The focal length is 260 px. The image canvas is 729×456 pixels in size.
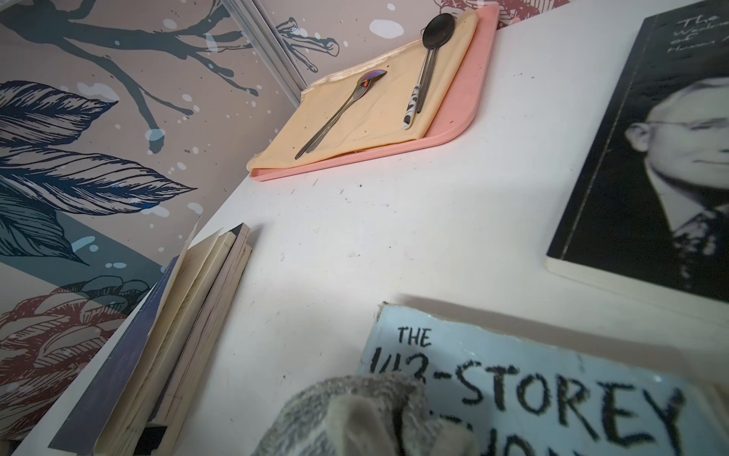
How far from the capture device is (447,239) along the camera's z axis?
0.560 feet

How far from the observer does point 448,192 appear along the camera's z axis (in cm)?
19.6

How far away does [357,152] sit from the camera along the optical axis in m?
0.29

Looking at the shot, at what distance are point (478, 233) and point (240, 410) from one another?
19.7 cm

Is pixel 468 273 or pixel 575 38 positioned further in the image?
pixel 575 38

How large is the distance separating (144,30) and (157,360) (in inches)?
19.76

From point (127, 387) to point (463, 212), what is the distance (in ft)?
0.88

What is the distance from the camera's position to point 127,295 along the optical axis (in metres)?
0.44

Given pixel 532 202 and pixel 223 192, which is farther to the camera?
pixel 223 192

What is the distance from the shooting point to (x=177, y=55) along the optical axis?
18.10 inches

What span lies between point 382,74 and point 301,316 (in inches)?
14.41

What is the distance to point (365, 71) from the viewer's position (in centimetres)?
45.9

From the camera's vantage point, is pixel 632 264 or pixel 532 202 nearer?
pixel 632 264

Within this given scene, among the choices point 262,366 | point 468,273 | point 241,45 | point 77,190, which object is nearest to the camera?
point 468,273

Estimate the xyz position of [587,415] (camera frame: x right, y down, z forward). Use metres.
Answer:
(0.073, 0.056, 0.082)

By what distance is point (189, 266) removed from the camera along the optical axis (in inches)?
10.36

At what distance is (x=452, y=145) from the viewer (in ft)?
0.74

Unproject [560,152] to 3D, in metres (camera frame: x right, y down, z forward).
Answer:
(0.130, -0.046, 0.165)

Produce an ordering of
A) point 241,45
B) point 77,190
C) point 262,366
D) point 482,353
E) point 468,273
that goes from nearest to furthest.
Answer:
point 482,353
point 468,273
point 262,366
point 77,190
point 241,45

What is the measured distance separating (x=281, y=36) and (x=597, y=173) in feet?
1.98

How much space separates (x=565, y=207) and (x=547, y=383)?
0.09m

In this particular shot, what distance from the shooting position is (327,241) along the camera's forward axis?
23.7 cm

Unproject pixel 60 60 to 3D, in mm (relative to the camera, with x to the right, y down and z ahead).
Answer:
(-423, -220, 359)
